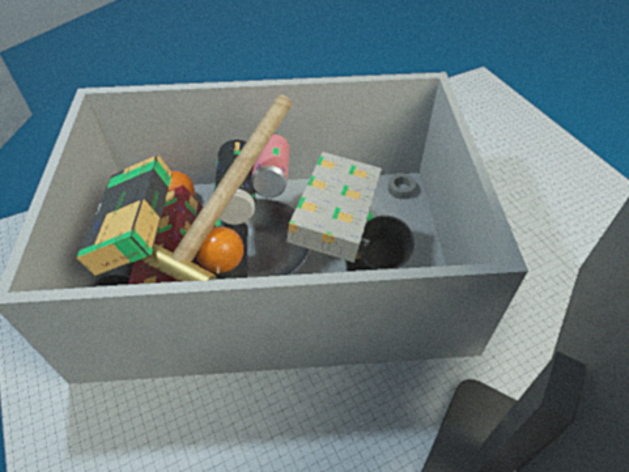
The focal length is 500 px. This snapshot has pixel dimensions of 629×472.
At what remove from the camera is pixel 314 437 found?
671mm

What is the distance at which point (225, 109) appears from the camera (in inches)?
32.71

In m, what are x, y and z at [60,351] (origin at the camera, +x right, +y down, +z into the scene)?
(-0.324, 0.147, 0.642)

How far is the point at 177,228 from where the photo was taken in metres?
0.748

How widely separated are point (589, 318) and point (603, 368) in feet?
0.423

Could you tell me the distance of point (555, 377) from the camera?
428 millimetres

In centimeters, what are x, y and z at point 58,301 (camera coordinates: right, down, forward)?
(-28.3, 7.2, 55.3)

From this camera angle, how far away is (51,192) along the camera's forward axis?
0.667 meters

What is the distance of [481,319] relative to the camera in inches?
25.70

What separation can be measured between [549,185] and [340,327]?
0.571 metres

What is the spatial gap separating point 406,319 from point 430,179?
13.70 inches

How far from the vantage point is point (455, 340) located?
695mm

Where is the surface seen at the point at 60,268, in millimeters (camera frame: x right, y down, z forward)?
(-347, 44, 684)

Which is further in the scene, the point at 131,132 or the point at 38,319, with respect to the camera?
the point at 131,132

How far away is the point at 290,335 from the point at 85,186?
1.333ft

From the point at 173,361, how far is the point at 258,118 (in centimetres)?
41.9

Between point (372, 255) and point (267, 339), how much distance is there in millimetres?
230

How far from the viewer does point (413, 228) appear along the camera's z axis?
2.924ft

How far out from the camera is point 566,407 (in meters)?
0.412
